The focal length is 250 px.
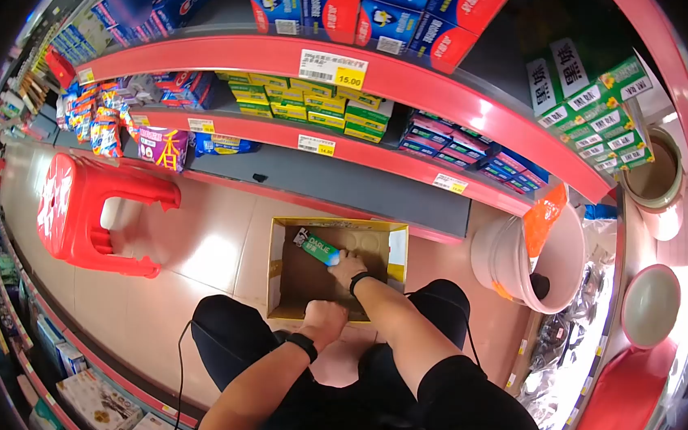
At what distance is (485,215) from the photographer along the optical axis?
740 mm

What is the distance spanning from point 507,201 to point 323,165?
0.456m

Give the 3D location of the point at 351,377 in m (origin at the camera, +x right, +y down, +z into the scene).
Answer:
(0.021, 0.538, 0.704)

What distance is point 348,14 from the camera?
0.478 feet

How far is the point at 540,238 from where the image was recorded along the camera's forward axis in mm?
431

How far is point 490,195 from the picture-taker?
417 mm

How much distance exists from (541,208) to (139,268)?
1.223 m

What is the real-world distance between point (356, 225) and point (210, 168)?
1.487 ft

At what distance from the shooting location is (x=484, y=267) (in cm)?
71.7

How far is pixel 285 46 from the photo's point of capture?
7.26 inches

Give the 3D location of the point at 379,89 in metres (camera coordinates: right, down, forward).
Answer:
(0.032, -0.115, 0.208)

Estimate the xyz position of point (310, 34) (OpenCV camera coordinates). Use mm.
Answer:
(-29, -156, 172)

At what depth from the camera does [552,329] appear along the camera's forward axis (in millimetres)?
596

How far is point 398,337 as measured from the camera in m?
0.342

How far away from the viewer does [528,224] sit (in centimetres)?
43.2
